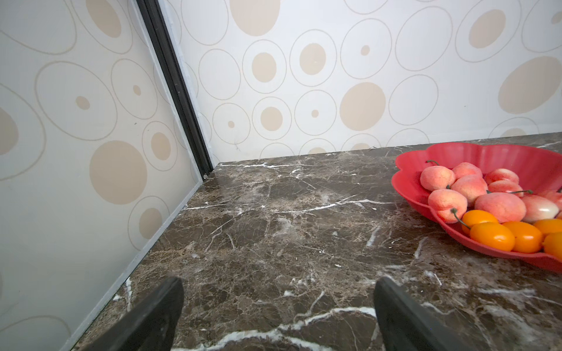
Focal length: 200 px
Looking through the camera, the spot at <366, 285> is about 22cm away.
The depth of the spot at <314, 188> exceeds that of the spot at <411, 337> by 32cm.
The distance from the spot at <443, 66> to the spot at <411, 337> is 54cm.
